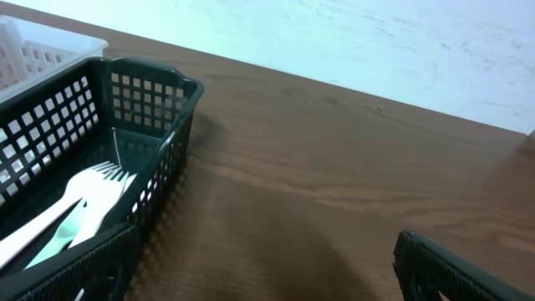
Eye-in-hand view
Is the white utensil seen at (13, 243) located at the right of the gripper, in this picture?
nope

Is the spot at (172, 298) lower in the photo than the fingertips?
yep

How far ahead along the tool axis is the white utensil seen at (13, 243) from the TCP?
3.1 in

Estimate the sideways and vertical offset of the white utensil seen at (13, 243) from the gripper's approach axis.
left 7.3 in; down 2.9 in

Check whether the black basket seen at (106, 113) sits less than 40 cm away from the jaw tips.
yep

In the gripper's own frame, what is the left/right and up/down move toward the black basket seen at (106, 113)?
left 7.3 in; down 0.8 in

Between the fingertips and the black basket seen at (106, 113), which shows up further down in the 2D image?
the fingertips

